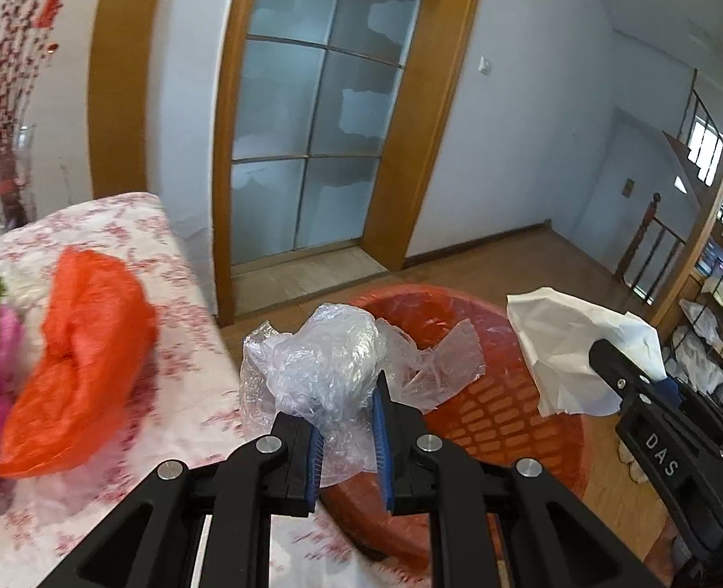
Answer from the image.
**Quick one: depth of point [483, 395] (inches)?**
15 in.

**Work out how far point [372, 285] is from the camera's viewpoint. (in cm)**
169 cm.

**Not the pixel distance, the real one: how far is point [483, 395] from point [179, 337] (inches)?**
14 in.

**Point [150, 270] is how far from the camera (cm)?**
27 cm.

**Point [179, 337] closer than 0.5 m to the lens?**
Yes.

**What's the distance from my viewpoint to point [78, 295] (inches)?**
6 in.

